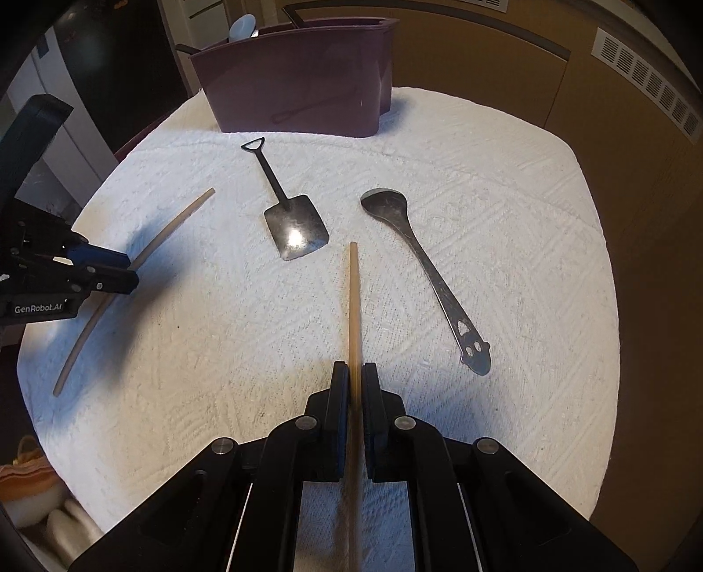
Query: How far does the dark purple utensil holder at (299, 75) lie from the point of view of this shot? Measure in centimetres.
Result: 15.8
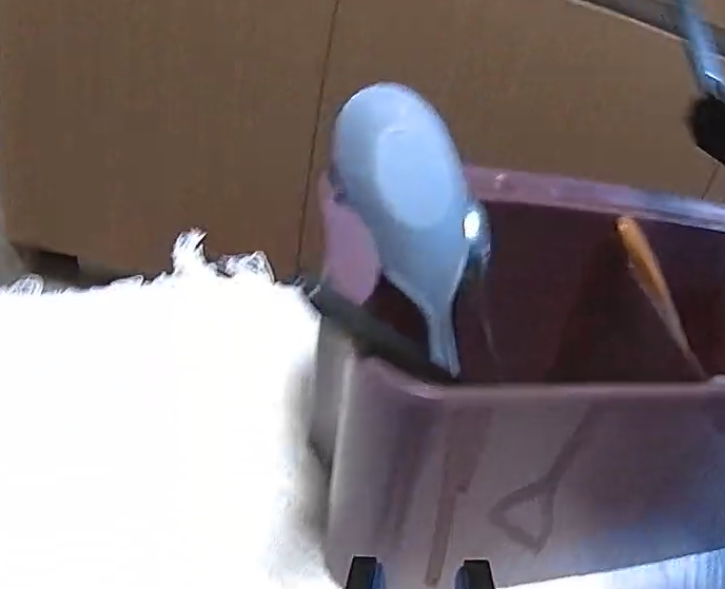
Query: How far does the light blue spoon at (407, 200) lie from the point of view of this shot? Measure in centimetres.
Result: 16.7
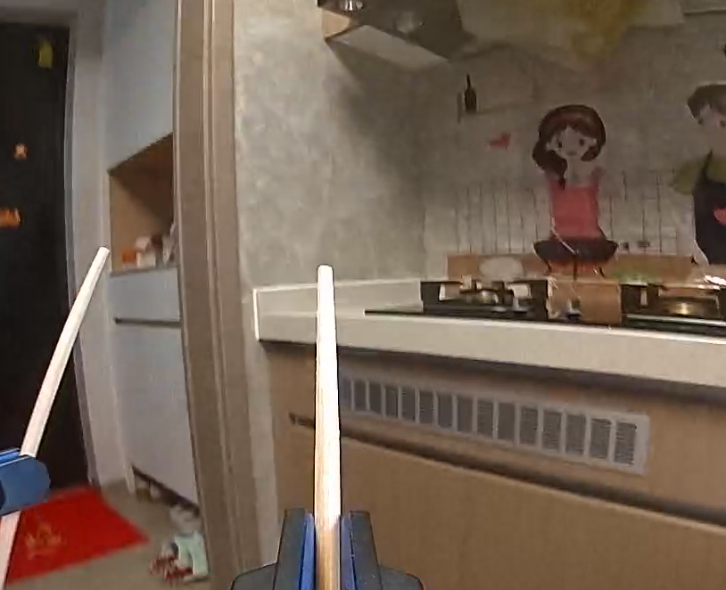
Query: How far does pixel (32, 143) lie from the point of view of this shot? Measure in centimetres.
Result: 205.3
